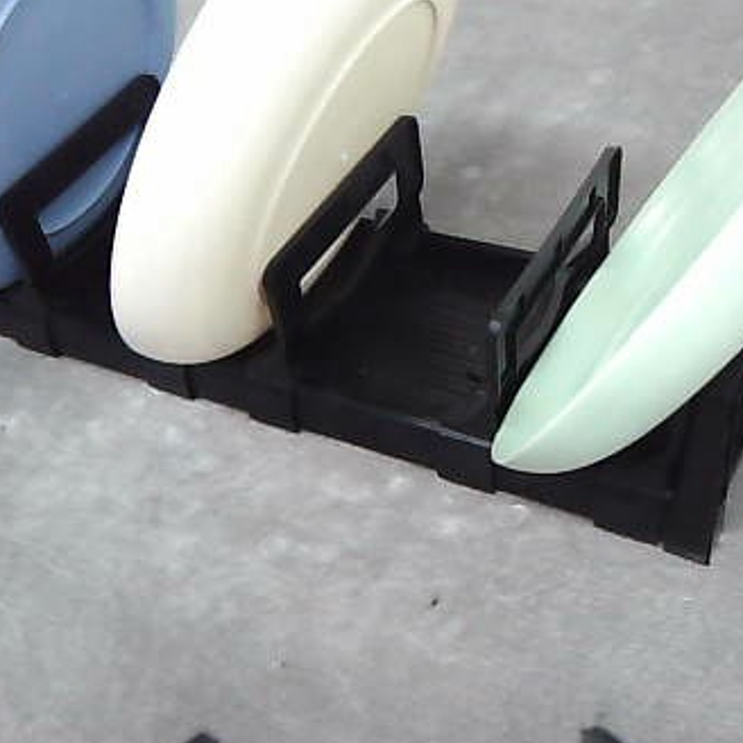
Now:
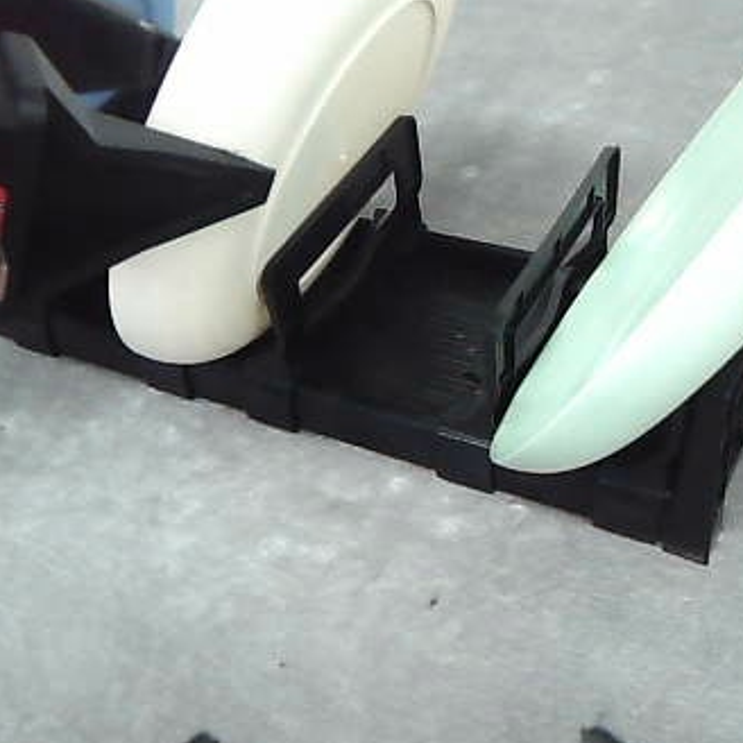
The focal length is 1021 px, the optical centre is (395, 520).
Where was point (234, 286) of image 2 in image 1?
moved
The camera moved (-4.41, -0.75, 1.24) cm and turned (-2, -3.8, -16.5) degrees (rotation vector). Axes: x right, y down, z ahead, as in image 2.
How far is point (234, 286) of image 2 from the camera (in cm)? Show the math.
In image 1: it moved, so can't triangulate
Depth by eye ≈ 36.5 cm
